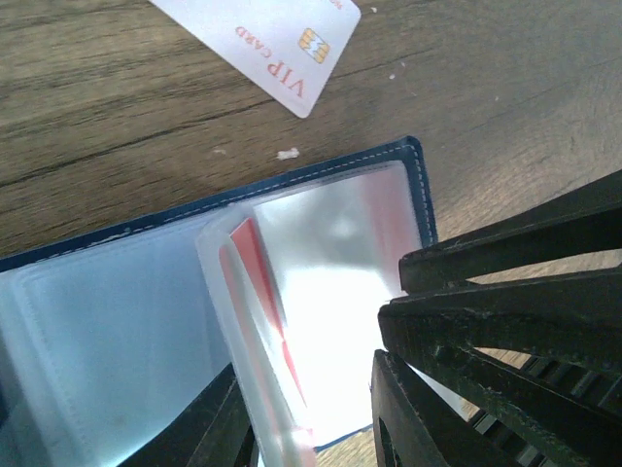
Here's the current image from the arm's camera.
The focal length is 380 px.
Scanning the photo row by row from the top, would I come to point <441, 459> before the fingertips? No.
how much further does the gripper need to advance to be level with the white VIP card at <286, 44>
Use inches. Counting only the direction the gripper points, the white VIP card at <286, 44> is ahead of the jaw tips by 3.2 in.
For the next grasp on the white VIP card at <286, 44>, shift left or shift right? The side of the gripper that the white VIP card at <286, 44> is on is the left.
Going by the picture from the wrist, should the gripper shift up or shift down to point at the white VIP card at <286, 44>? To line up on the white VIP card at <286, 44>, the camera view shows the gripper should go up.
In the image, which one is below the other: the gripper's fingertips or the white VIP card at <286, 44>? In the image, the gripper's fingertips are below the white VIP card at <286, 44>.
